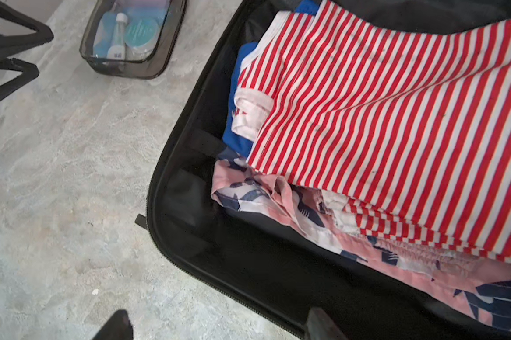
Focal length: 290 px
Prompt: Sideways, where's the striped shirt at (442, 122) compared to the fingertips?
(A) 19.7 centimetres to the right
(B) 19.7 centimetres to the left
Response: (A) 19.7 centimetres to the right

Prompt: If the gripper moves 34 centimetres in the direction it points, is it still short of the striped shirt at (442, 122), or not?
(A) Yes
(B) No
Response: (B) No

